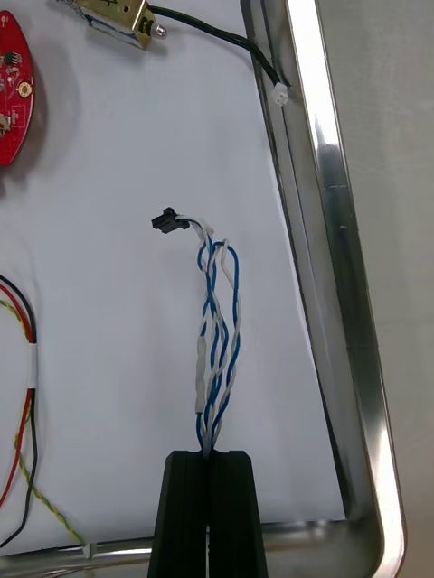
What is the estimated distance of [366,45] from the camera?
0.16 meters

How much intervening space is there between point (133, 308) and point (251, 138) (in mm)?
98

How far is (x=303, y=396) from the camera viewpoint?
174 mm

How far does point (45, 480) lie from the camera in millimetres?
196

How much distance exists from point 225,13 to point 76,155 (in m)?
0.09

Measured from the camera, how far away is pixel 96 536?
0.20 m

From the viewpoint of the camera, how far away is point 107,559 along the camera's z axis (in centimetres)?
19.2

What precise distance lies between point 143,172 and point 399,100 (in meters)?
0.12

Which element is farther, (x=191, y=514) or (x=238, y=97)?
(x=238, y=97)

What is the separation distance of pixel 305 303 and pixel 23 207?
0.15 metres

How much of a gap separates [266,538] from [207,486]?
0.12 meters

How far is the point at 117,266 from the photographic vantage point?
17.7 cm

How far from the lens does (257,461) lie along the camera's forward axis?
0.18 metres

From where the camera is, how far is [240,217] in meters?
0.17

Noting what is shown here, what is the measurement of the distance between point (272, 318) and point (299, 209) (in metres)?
0.05

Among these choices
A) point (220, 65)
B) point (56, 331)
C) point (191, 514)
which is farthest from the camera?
point (56, 331)

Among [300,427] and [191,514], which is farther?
[300,427]

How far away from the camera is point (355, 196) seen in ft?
0.54

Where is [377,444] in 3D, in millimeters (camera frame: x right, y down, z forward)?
(69, 64, 145)

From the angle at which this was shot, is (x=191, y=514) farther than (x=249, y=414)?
No

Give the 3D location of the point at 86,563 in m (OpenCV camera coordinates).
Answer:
(-0.067, 0.150, 0.193)

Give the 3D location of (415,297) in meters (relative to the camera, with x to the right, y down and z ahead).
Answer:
(0.098, 0.004, 0.168)

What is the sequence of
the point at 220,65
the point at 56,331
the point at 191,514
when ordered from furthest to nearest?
the point at 56,331
the point at 220,65
the point at 191,514
